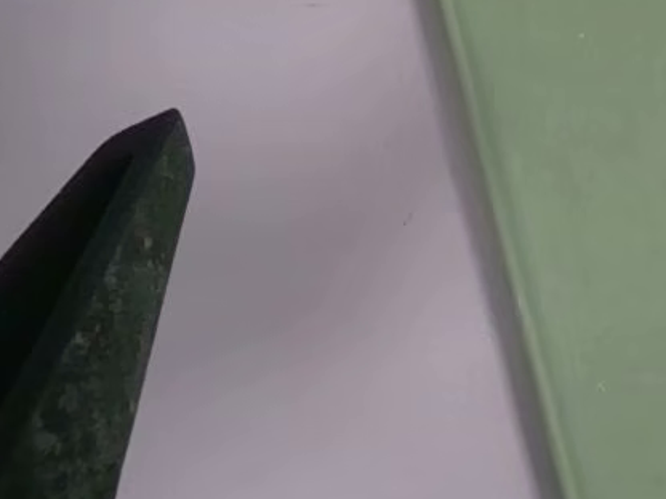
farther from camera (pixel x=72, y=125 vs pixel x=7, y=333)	pixel x=72, y=125
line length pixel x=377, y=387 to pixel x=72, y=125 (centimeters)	10.4
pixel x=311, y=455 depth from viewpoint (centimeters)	26.6
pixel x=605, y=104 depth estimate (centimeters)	25.4
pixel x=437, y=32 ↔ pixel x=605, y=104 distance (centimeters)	4.7
